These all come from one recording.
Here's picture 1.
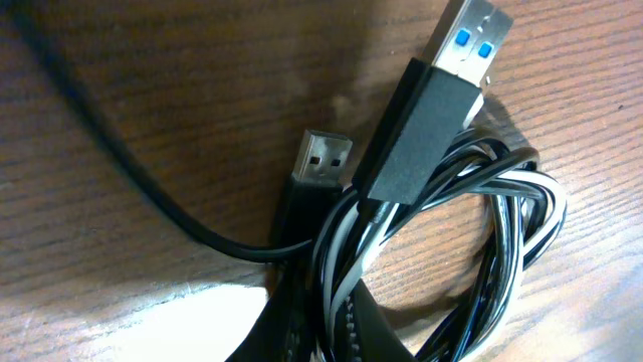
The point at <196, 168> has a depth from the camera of 7.9 centimeters.
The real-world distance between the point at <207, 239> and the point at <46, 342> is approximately 4.7 centimeters.
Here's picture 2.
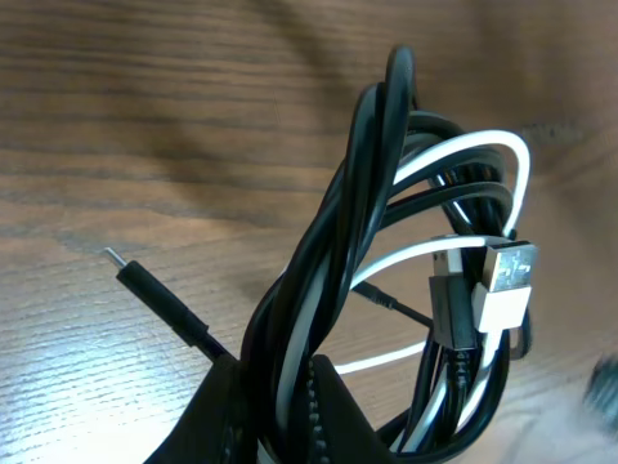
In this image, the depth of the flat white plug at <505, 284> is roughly 11.3 centimeters.
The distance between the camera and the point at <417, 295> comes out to 28.4 centimeters.
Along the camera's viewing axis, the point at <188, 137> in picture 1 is 7.6 centimeters out.
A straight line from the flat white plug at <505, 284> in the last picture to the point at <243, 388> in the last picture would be 7.3 centimeters long.
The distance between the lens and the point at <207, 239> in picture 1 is 8.5 centimeters.
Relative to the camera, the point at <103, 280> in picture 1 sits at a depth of 8.1 centimeters.
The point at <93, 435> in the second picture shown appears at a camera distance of 19.0 centimeters.
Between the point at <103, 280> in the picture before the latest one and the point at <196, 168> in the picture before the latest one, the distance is 3.7 centimeters.
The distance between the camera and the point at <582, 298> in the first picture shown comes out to 18.4 centimeters.
